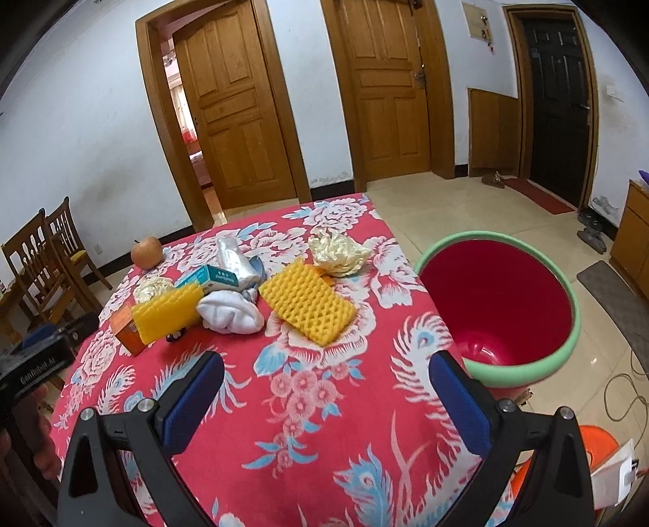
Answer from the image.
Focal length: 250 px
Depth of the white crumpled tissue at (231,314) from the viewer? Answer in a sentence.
From the lens, the white crumpled tissue at (231,314) is about 0.220 meters away.
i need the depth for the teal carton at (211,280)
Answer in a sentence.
The distance between the lens and the teal carton at (211,280) is 0.222 meters.
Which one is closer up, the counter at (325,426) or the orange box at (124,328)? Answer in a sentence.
Looking at the counter at (325,426) and the orange box at (124,328), the camera sits closer to the counter.
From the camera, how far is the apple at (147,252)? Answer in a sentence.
Along the camera's viewing axis, the apple at (147,252) is 0.395 meters out.
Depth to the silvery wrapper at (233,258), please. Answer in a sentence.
The distance from the camera to the silvery wrapper at (233,258) is 0.285 meters.
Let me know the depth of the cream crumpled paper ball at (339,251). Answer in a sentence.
The depth of the cream crumpled paper ball at (339,251) is 0.274 meters.
